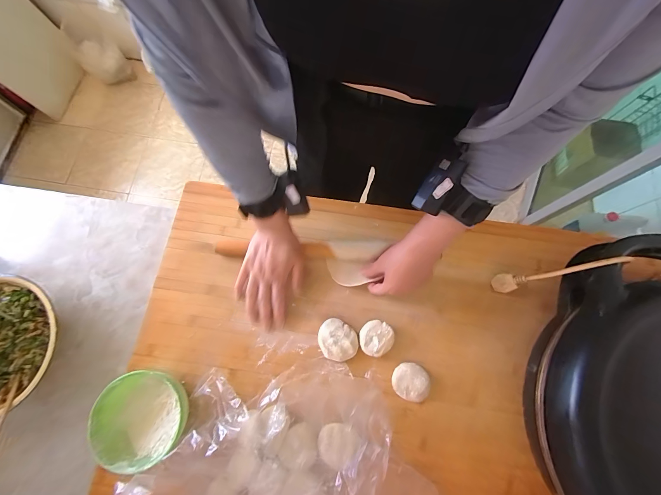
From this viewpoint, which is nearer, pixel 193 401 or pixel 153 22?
pixel 153 22

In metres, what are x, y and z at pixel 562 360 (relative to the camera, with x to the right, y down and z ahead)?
(0.309, 0.151, 0.398)

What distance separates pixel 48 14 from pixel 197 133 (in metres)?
2.009

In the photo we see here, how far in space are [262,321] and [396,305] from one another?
0.233m

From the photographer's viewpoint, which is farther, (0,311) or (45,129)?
(45,129)

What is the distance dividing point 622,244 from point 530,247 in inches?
5.32

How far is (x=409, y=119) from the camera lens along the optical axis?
0.570 meters

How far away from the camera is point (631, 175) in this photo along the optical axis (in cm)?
79.4

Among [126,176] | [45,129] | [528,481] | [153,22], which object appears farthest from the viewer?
[45,129]

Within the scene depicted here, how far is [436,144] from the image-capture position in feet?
1.887

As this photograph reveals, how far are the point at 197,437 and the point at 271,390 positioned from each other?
0.111m

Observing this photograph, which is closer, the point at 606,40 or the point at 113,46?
the point at 606,40

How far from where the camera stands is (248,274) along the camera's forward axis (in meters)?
0.512

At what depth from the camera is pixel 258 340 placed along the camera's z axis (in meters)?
0.503

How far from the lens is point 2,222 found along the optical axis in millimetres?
608

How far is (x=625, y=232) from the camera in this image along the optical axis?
3.603 feet

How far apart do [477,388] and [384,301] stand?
0.658 ft

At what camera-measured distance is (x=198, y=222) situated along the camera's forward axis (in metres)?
0.548

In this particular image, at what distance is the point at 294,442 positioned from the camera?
1.437 ft

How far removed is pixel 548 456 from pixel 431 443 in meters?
0.153

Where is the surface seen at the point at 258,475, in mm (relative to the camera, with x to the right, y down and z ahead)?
(-103, 328, 429)

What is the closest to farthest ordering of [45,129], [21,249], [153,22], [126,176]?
1. [153,22]
2. [21,249]
3. [126,176]
4. [45,129]

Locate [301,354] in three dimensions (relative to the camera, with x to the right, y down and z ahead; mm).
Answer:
(-49, 178, 497)
